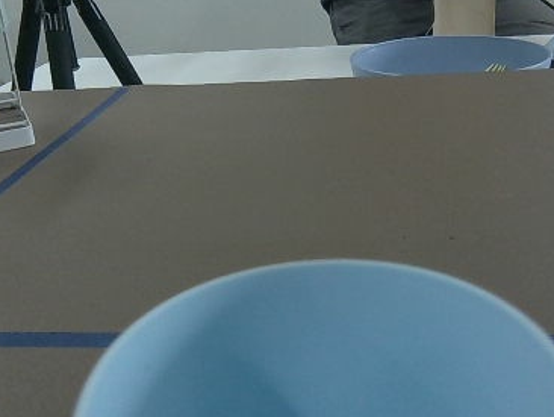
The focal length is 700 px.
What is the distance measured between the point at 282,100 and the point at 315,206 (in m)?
0.21

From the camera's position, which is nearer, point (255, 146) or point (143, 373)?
point (143, 373)

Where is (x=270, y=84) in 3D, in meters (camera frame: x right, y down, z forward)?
(-0.006, -0.109, 0.616)

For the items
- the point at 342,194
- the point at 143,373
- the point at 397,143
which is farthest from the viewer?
the point at 397,143

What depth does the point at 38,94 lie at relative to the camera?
0.65 m

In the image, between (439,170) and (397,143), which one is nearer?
(439,170)

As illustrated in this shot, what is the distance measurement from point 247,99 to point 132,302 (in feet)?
1.03

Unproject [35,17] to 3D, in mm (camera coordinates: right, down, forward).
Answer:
(-274, -217, 794)

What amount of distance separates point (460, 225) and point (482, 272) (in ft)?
0.15

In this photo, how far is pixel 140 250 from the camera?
1.108ft

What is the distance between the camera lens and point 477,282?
0.29 meters

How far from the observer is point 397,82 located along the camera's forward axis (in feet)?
1.94

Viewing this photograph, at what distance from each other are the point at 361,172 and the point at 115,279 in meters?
0.16

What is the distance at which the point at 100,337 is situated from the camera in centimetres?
27.3

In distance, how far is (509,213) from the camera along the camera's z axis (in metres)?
0.35

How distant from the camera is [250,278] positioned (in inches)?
6.86

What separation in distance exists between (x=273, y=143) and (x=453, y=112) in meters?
0.14

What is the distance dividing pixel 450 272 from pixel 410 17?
1256mm

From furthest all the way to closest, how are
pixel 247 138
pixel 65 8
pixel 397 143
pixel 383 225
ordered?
1. pixel 65 8
2. pixel 247 138
3. pixel 397 143
4. pixel 383 225

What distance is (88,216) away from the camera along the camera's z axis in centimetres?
38.0

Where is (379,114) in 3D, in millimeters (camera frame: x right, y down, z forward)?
(75, -69, 514)

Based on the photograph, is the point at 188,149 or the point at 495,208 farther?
the point at 188,149

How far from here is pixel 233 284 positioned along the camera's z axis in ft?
0.57
